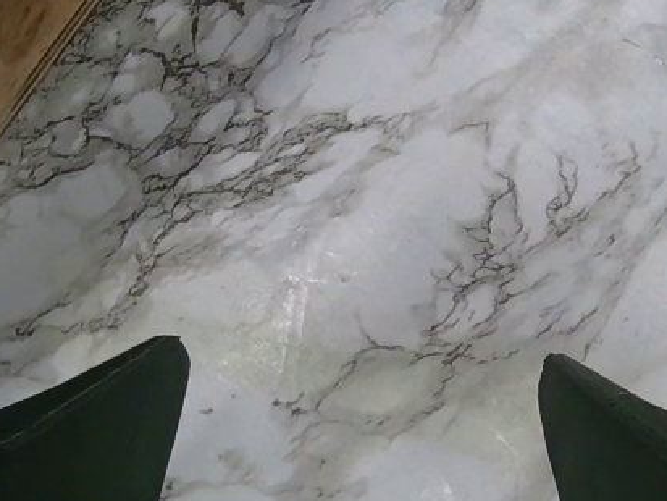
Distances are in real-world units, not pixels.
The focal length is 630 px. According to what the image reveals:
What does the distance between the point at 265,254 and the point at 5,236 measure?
4.98 inches

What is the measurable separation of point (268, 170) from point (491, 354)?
0.132 m

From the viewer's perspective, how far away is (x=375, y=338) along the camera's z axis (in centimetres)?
28.7

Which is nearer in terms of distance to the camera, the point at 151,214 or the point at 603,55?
the point at 603,55

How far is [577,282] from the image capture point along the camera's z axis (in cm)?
27.6

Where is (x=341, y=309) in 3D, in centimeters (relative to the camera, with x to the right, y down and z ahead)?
(0.4, 2.7, 28.9)

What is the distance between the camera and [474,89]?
0.929ft

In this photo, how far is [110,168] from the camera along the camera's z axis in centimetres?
30.5

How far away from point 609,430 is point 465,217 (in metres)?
0.190

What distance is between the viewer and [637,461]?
89 mm

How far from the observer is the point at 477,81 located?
28.3 centimetres

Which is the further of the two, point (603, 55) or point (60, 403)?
point (603, 55)

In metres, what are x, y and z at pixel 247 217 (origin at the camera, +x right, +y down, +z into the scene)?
(-0.039, -0.015, 0.296)

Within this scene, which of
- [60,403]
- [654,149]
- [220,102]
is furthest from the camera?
[220,102]

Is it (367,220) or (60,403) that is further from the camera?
(367,220)

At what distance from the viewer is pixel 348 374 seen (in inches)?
11.36

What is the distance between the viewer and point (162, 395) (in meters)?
0.141

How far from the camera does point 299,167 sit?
0.293m

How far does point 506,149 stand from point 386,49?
7.0cm

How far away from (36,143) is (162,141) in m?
0.061

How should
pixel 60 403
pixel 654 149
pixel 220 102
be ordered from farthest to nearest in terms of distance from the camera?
1. pixel 220 102
2. pixel 654 149
3. pixel 60 403

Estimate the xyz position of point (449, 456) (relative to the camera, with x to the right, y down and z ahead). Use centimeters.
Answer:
(5.3, 9.4, 28.2)

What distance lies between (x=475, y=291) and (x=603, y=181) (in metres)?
0.074
